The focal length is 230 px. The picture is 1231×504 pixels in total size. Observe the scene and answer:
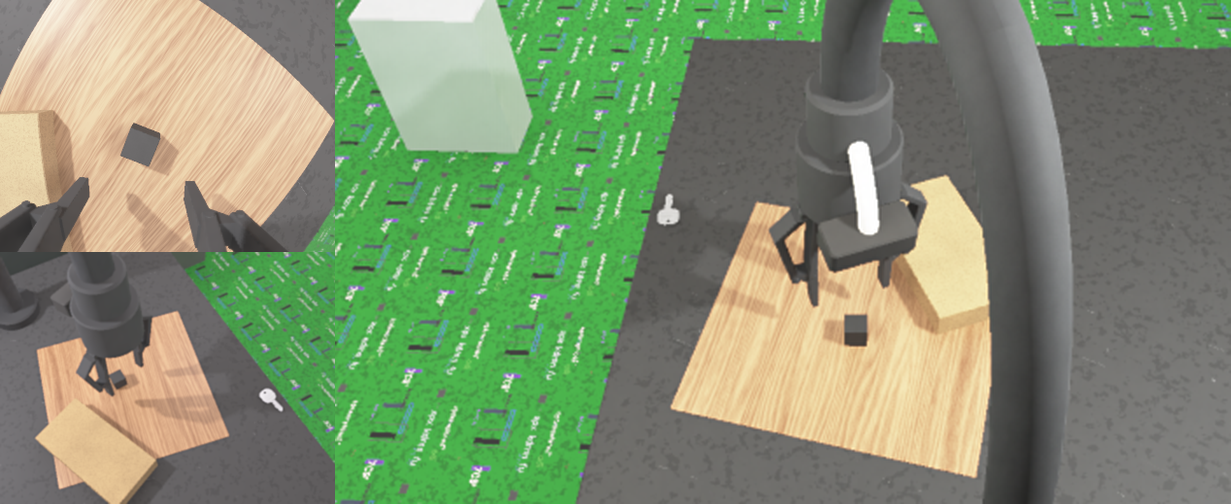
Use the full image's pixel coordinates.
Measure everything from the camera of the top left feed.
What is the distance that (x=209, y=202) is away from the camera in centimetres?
18.4

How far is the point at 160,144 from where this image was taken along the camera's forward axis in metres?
0.174

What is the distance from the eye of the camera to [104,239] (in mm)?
186

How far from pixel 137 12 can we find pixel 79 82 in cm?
6.9

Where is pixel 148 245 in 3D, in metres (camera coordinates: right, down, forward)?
(-0.016, 0.109, 0.189)

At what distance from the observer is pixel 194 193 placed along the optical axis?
0.401 ft

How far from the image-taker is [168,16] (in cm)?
15.8

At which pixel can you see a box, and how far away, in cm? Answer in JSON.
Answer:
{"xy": [14, 169], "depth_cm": 14.5}

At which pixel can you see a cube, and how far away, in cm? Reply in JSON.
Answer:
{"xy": [141, 144], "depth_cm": 15.1}

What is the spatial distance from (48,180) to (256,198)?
0.174 m

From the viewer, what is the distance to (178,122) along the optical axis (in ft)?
0.562

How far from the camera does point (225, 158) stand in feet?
0.584

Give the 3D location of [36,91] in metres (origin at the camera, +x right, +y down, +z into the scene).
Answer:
(-0.105, -0.028, 0.161)

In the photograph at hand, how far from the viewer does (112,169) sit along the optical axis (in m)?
0.175
